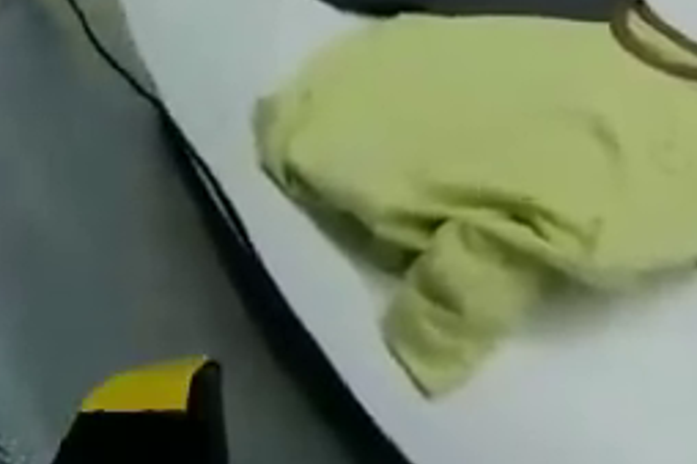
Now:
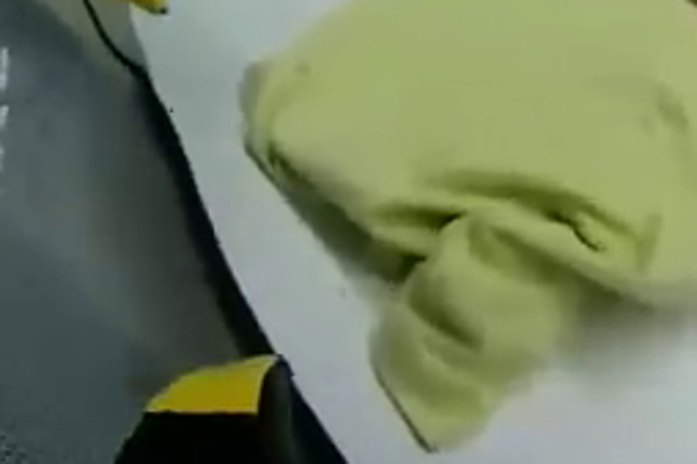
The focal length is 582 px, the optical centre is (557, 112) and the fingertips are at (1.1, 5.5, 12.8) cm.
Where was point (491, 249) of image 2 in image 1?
[477, 246]
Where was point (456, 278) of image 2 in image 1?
[451, 268]
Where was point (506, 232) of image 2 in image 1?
[488, 232]
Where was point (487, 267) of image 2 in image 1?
[474, 259]
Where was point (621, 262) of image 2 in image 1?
[572, 254]
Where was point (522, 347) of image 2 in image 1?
[496, 317]
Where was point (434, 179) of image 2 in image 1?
[430, 194]
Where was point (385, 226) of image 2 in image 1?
[389, 228]
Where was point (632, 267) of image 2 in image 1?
[580, 258]
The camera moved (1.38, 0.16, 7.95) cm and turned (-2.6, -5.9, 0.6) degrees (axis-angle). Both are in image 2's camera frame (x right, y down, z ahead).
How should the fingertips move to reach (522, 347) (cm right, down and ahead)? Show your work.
Match in image 1: (496, 317)
Lens distortion: large, but it has little effect on this depth
Without the rotation = (496, 317) rotated by (2.6, 5.9, -0.6) degrees = (559, 287)
Disparity in y = 287 - 347 = -60 px
Pixels from centre = 287 - 112 = 175 px
Depth = (focal length × move down - pixels from centre × move ahead) / disparity = (582 × 0.16 - 175 × 7.95) / (-60) = (93.12 - 1391.25) / (-60) = -1298.13 / (-60) = 21.6 cm
Right of the camera ≈ -1.4 cm
Down from the camera ≈ 9.3 cm
From the fingertips = (right, down, depth) - fingertips = (-1.4, 9.3, 21.6) - (1.1, 5.5, 12.8) = (-2.5, 3.8, 8.8) cm
If I closed now, would that point be between the fingertips? no
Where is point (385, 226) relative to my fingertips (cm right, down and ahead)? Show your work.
Match in image 1: (389, 228)
Lens distortion: small
Without the rotation = (389, 228) rotated by (2.6, 5.9, -0.6) degrees = (454, 200)
Disparity in x = 454 - 385 = 69 px
Pixels from centre = 454 - 557 = -103 px
Depth = (focal length × move right - pixels from centre × move ahead) / disparity = (582 × 1.38 - (-103) × 7.95) / 69 = (803.16 - (-818.85)) / 69 = 1622.01 / 69 = 23.5 cm
Right of the camera ≈ -7.2 cm
Down from the camera ≈ 4.8 cm
From the fingertips = (right, down, depth) - fingertips = (-7.2, 4.8, 23.5) - (1.1, 5.5, 12.8) = (-8.3, -0.7, 10.7) cm
If I closed now, would that point be between the fingertips? no
